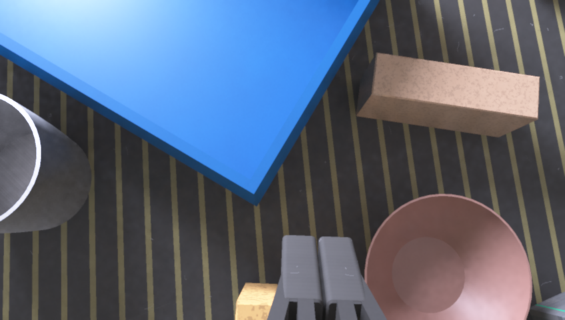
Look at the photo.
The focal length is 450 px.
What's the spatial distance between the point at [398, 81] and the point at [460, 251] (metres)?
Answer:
0.122 meters
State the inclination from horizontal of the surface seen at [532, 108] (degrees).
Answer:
0 degrees
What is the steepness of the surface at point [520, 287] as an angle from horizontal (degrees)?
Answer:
65 degrees
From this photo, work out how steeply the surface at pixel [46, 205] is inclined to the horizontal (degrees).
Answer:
88 degrees
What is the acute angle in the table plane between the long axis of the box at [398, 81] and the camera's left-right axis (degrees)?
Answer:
8 degrees
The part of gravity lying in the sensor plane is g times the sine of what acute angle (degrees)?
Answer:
11 degrees
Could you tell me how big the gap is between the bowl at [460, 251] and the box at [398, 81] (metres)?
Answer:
0.052 meters
